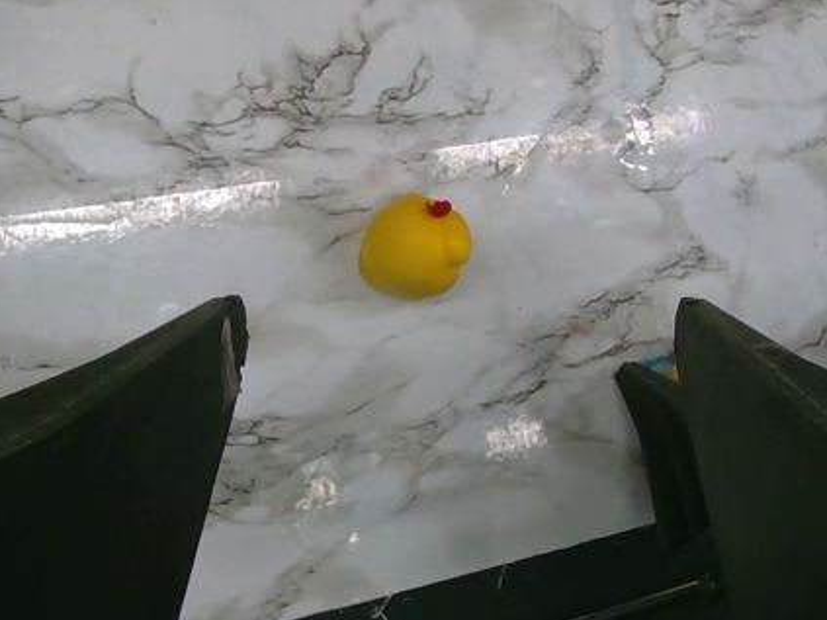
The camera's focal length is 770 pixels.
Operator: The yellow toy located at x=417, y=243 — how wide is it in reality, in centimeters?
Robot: A gripper closing on the yellow toy located at x=417, y=243 needs an opening of about 3.8 cm.
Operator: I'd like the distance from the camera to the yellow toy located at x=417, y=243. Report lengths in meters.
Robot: The estimated depth of the yellow toy located at x=417, y=243 from the camera is 0.269 m.
